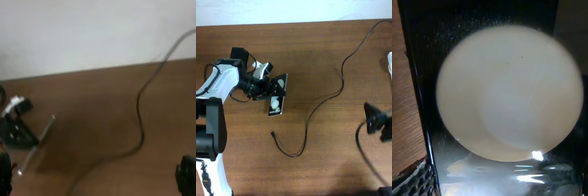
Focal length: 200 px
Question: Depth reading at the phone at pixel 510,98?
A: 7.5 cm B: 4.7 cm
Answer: A

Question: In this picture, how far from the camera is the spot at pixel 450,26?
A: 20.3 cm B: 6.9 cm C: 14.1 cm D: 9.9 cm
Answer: B

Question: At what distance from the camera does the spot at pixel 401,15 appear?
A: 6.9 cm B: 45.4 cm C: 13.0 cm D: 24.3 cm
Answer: A

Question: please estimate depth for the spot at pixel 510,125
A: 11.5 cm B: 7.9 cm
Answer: B

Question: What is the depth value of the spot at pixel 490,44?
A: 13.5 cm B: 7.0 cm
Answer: B

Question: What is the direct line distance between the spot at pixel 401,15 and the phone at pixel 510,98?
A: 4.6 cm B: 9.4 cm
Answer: A

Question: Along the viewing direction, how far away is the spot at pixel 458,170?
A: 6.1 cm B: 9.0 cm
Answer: B

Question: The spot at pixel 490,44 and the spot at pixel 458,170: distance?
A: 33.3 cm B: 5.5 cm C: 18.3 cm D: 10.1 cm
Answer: B

